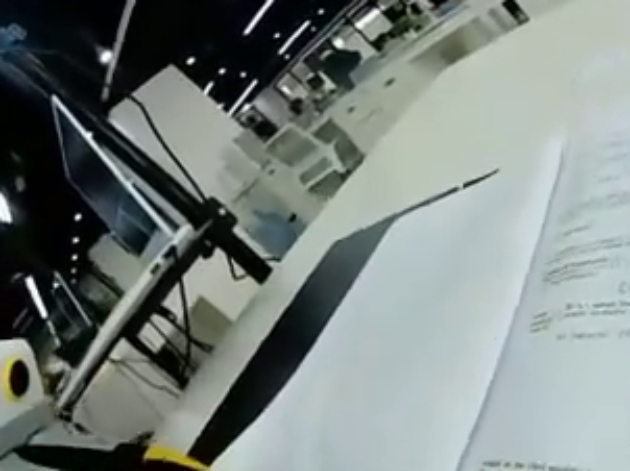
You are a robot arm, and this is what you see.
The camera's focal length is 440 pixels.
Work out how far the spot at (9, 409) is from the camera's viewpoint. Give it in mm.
Roughly 197 millimetres from the viewpoint.
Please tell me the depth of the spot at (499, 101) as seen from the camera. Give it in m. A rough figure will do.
That's 0.48 metres.
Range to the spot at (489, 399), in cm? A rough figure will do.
Approximately 15 centimetres.
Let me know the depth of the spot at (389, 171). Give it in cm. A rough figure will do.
Estimated at 59 centimetres.
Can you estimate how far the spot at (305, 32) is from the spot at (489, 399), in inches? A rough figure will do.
That's roughly 233 inches.
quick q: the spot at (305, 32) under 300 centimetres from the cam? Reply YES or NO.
NO.
